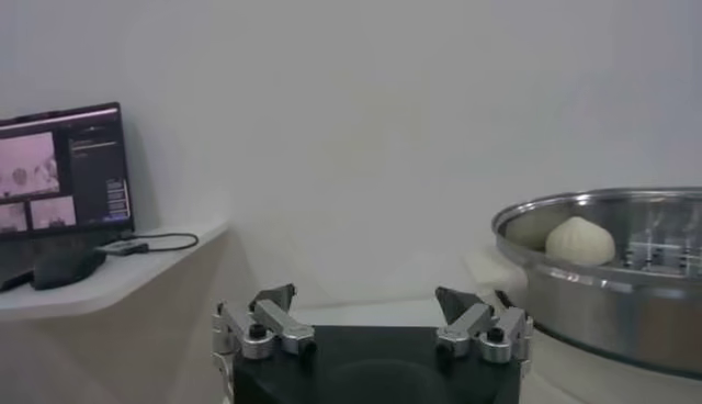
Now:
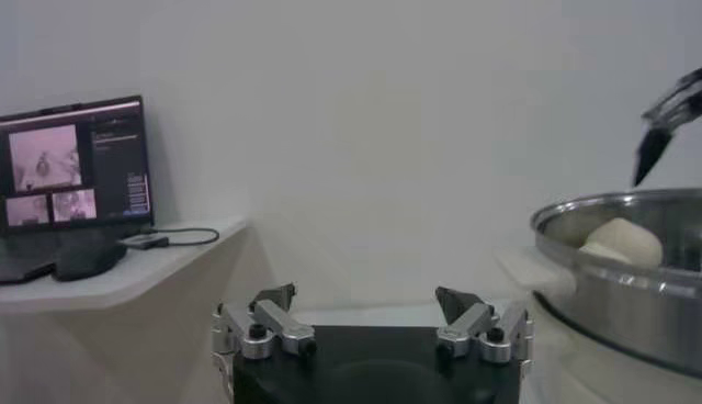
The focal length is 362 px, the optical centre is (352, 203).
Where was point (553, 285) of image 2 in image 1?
[507, 284]
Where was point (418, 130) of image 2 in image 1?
[392, 133]
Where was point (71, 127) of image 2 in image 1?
[48, 135]
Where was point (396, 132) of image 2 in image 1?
[371, 135]
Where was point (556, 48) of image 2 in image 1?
[522, 53]
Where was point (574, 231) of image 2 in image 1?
[534, 229]
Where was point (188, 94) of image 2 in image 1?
[166, 100]
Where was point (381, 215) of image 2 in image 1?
[358, 216]
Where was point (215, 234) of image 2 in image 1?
[194, 239]
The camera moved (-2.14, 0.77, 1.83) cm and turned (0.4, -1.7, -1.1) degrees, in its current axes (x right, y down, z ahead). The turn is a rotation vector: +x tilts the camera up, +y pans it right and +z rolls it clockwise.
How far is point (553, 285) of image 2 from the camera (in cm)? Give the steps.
In image 1: (507, 284)
Lens distortion: small
With the camera's turn undone = (507, 284) rotated by (-0.4, 1.7, 1.1) degrees = (519, 291)
Shift in x = 519 - 553 = -34 px
Pixels from centre = 519 - 352 = 167 px
Depth = (focal length × move right - pixels from centre × move ahead) / shift = (362 × (-2.14) - 167 × 1.83) / (-34) = (-774.68 - 305.61) / (-34) = -1080.29 / (-34) = 31.8 cm
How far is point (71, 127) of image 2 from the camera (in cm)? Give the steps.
In image 1: (48, 135)
Lens distortion: small
With the camera's turn undone = (48, 135) rotated by (-0.4, 1.7, 1.1) degrees = (68, 134)
Shift in y = 134 - 127 = 7 px, too small to triangulate
Depth ≈ 70.9 cm
